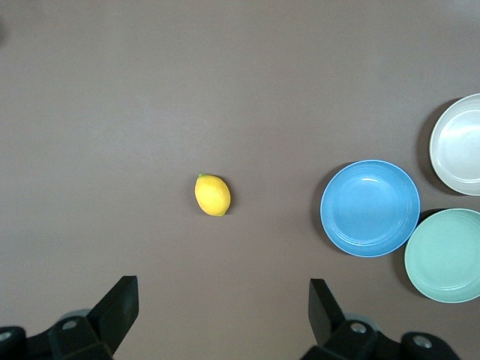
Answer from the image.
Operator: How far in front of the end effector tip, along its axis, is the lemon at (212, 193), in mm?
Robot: 392
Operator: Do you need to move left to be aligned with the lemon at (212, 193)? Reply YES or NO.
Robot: YES
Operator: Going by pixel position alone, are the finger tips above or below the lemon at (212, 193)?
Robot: below
